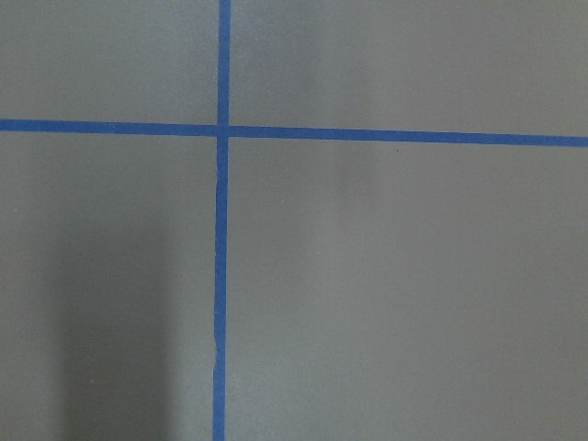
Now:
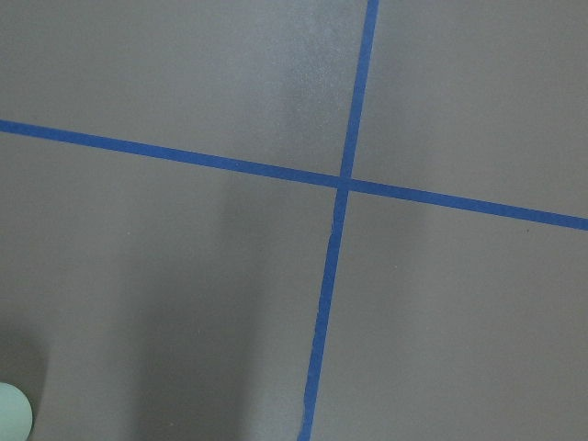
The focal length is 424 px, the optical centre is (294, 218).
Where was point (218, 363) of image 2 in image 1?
[127, 317]
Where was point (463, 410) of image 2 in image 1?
[360, 319]
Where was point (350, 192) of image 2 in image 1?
[229, 138]
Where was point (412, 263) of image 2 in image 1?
[297, 196]
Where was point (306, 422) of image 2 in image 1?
[219, 355]
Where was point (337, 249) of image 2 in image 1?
[225, 194]
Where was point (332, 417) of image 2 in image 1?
[242, 347]
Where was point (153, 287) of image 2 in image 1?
[51, 257]
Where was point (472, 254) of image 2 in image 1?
[351, 179]
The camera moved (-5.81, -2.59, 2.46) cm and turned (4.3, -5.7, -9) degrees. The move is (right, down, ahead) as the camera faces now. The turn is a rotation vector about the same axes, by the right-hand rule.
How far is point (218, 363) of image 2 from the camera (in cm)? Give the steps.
Same point in image 1: (127, 317)
Lens distortion: small
With the camera's turn undone = (127, 317) rotated by (-4.3, 5.7, 9) degrees = (156, 323)
Shift in x = 156 - 218 = -62 px
Pixels from centre = 156 - 294 = -138 px
Depth = (focal length · move right - pixels from centre · move ahead) / shift = (424 · (-5.81) - (-138) · 2.46) / (-62) = (-2463.44 - (-339.48)) / (-62) = -2123.96 / (-62) = 34.3 cm
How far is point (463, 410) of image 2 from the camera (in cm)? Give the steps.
Same point in image 1: (360, 319)
Lens distortion: small
With the camera's turn undone = (360, 319) rotated by (-4.3, 5.7, 9) degrees = (386, 368)
Shift in x = 386 - 463 = -77 px
Pixels from centre = 386 - 294 = 92 px
Depth = (focal length · move right - pixels from centre · move ahead) / shift = (424 · (-5.81) - 92 · 2.46) / (-77) = (-2463.44 - 226.32) / (-77) = -2689.76 / (-77) = 34.9 cm
